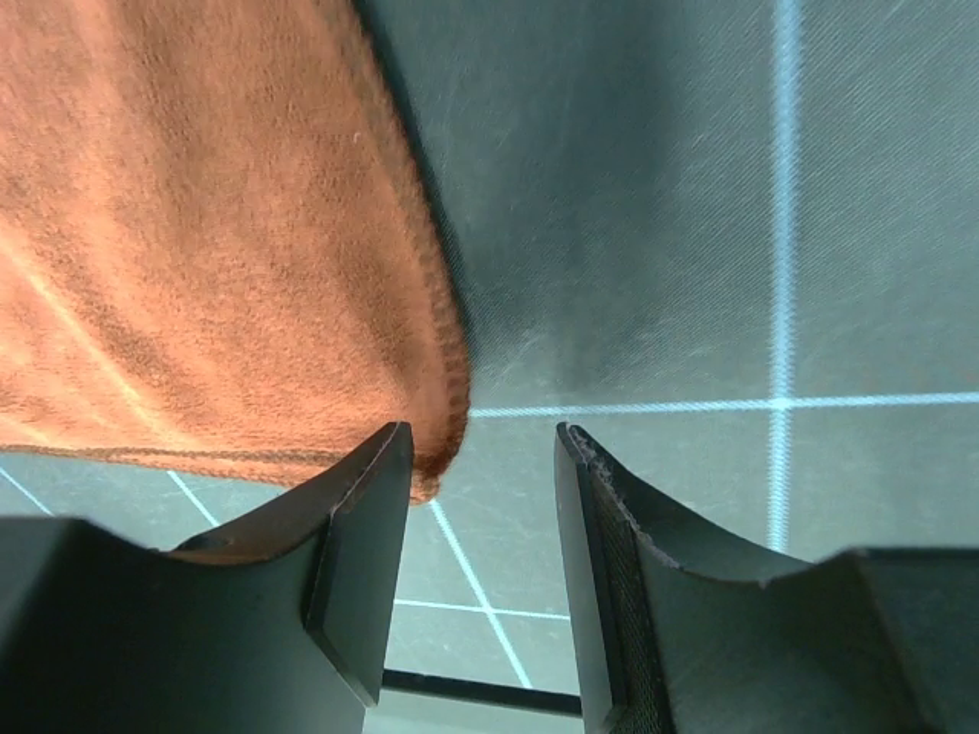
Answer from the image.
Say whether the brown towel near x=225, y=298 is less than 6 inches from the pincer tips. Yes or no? Yes
